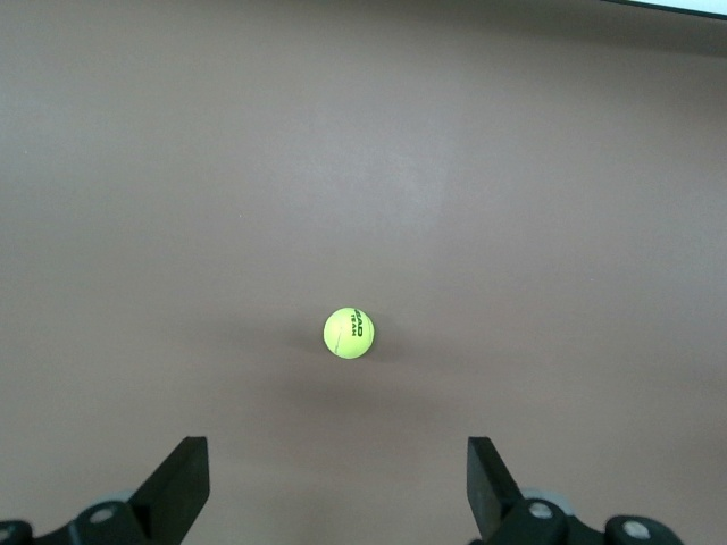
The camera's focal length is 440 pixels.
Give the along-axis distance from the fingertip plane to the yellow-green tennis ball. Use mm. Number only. 389
